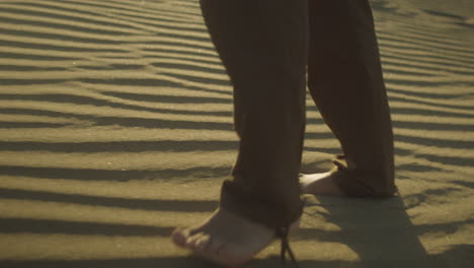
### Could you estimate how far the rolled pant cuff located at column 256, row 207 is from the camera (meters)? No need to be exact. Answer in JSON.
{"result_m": 1.3}

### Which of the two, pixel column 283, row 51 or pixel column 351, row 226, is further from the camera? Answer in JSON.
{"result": "pixel column 351, row 226"}

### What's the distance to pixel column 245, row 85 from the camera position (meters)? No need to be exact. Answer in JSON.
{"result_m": 1.3}

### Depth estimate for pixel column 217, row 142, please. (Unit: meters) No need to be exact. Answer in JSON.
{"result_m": 1.8}

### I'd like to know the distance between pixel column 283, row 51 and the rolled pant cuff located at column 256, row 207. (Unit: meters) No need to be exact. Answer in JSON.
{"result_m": 0.3}

